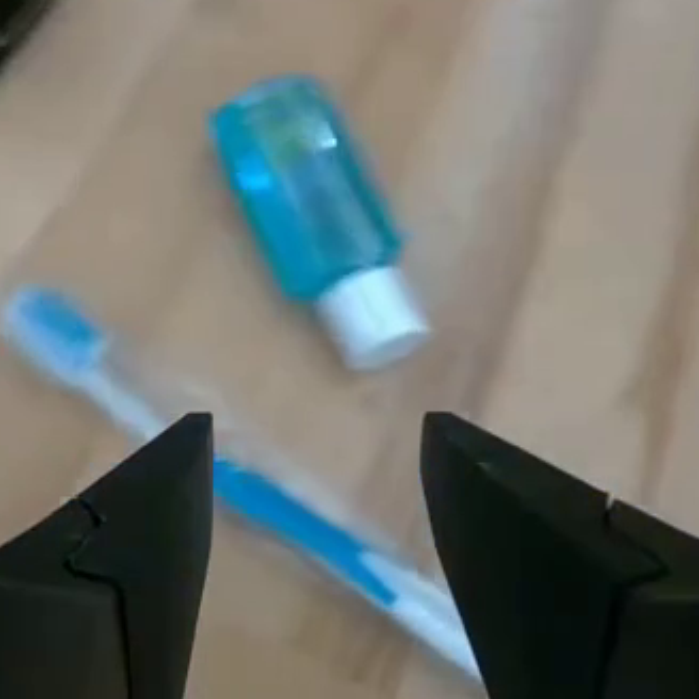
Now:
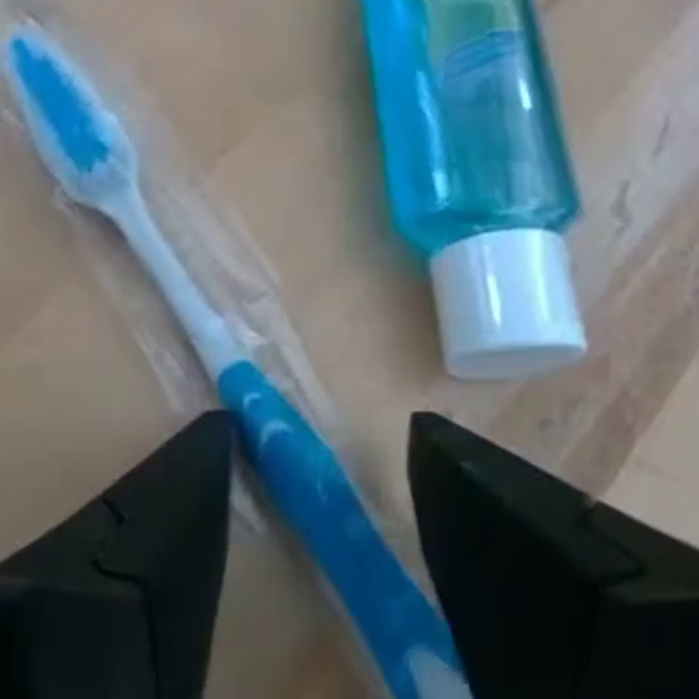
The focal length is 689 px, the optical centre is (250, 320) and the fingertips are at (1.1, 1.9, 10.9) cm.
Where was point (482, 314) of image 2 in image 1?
[362, 329]
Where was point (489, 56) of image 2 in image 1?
[315, 172]
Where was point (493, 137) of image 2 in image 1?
[332, 221]
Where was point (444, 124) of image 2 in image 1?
[302, 222]
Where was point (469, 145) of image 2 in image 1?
[321, 231]
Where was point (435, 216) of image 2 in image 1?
[318, 280]
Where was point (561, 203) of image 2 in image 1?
[386, 247]
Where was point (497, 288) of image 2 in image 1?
[365, 310]
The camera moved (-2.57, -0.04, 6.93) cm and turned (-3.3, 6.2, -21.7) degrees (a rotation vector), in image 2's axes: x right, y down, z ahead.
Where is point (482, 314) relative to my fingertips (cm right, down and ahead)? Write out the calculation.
Same point in image 1: (362, 329)
Lens distortion: small
With the camera's turn undone = (362, 329) rotated by (3.3, -6.2, 21.7) degrees = (284, 317)
Shift in x = 284 − 482 = -198 px
Pixels from centre = 284 − 250 = 34 px
Depth = (focal length × move right − pixels from centre × move ahead) / shift = (689 × (-2.57) − 34 × 6.93) / (-198) = (-1770.73 − 235.62) / (-198) = -2006.35 / (-198) = 10.1 cm
Right of the camera = (x − centre x) × depth / focal length = (482 − 250) × 10.1 / 689 = 3.4 cm
Down from the camera = (y − centre y) × depth / focal length = (314 − 320) × 10.1 / 689 = -0.1 cm
Offset = (right, down, depth) − fingertips = (3.4, -0.1, 10.1) − (1.1, 1.9, 10.9) = (2.3, -2.0, -0.8) cm
Between the fingers? no
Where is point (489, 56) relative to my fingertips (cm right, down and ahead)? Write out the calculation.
Same point in image 1: (315, 172)
Lens distortion: small
With the camera's turn undone = (315, 172) rotated by (3.3, -6.2, 21.7) degrees = (300, 153)
Shift in x = 300 − 489 = -189 px
Pixels from centre = 300 − 250 = 50 px
Depth = (focal length × move right − pixels from centre × move ahead) / shift = (689 × (-2.57) − 50 × 6.93) / (-189) = (-1770.73 − 346.5) / (-189) = -2117.23 / (-189) = 11.2 cm
Right of the camera = (x − centre x) × depth / focal length = (489 − 250) × 11.2 / 689 = 3.9 cm
Down from the camera = (y − centre y) × depth / focal length = (56 − 320) × 11.2 / 689 = -4.3 cm
Offset = (right, down, depth) − fingertips = (3.9, -4.3, 11.2) − (1.1, 1.9, 10.9) = (2.8, -6.2, 0.3) cm
Between the fingers? no
